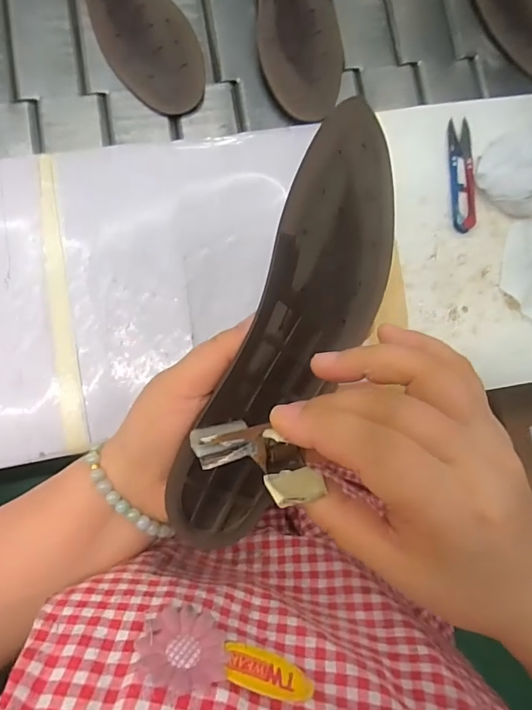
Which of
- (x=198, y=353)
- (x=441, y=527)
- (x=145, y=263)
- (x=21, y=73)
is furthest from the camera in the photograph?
(x=21, y=73)

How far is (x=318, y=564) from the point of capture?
27.0 centimetres

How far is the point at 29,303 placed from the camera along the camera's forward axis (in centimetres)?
36.5

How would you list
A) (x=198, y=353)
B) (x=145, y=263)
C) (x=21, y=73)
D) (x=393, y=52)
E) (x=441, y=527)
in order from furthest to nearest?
(x=393, y=52), (x=21, y=73), (x=145, y=263), (x=198, y=353), (x=441, y=527)

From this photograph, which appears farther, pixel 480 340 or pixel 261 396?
pixel 480 340

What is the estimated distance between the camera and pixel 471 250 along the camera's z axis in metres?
0.40

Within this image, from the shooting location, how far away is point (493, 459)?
17.4 cm

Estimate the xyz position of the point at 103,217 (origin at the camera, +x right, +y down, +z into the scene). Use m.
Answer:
(-0.133, -0.113, 0.377)

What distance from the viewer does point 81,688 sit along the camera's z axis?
17.6 cm

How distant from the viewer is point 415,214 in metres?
0.40

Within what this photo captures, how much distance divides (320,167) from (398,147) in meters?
0.21

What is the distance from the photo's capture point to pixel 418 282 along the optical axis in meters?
0.39

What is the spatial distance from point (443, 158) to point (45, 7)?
1.332 feet

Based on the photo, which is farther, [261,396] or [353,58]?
[353,58]

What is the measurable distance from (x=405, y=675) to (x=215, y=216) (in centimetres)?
33.2

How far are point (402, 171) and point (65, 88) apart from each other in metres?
0.33

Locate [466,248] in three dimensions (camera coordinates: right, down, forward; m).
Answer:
(0.172, -0.091, 0.396)

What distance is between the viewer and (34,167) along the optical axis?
37.8cm

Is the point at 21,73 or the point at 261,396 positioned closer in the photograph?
the point at 261,396

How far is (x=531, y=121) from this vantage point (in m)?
0.41

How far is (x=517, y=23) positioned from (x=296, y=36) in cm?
23.4

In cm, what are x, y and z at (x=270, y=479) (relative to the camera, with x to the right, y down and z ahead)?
(0.2, 5.6, 20.6)

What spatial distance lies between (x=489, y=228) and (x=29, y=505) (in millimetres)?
406
